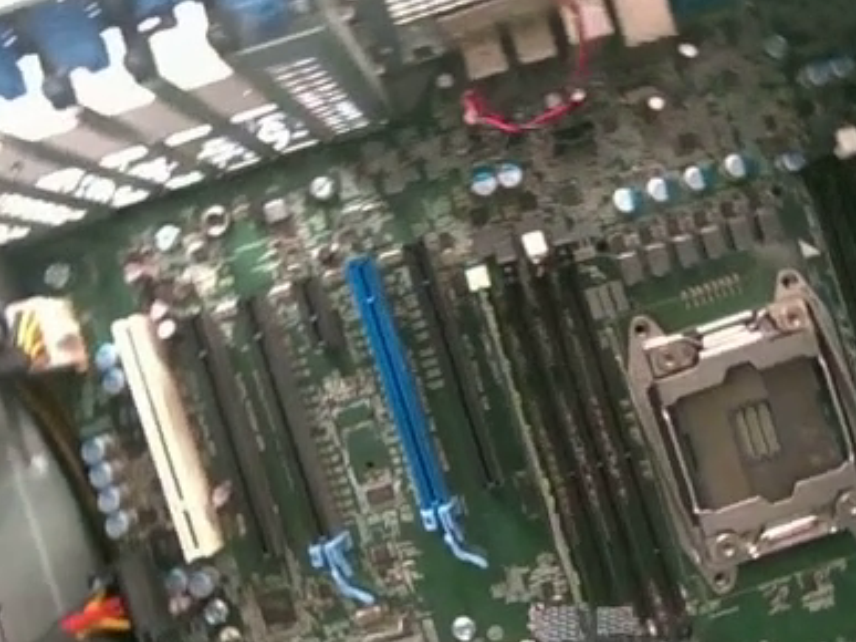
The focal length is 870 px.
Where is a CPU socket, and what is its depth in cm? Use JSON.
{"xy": [761, 432], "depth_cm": 31.2}
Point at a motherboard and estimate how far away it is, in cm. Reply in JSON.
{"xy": [443, 384], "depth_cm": 31.1}
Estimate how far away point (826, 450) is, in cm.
31.1
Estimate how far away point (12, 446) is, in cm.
28.5
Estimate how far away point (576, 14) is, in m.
0.28
